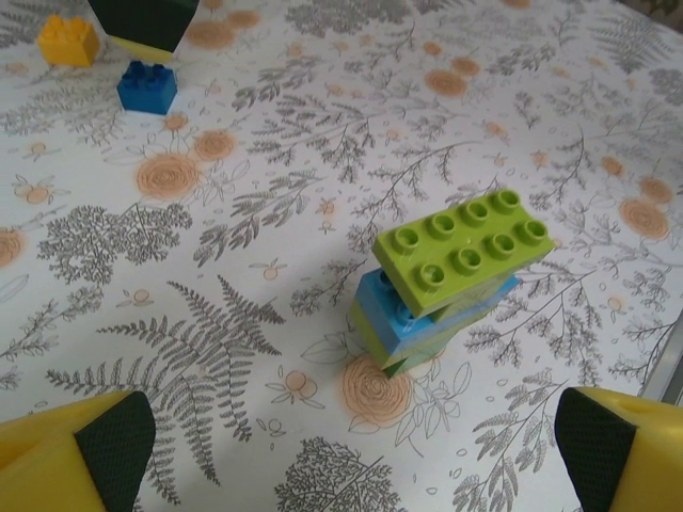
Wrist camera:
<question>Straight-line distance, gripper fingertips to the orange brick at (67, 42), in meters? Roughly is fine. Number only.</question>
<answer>0.37</answer>
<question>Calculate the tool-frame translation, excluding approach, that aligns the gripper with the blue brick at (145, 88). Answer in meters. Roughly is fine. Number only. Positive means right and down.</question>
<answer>(-0.15, -0.05)</answer>
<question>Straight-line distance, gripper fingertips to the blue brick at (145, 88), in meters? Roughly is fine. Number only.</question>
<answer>0.30</answer>
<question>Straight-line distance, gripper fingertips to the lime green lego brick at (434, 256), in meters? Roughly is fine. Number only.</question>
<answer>0.07</answer>
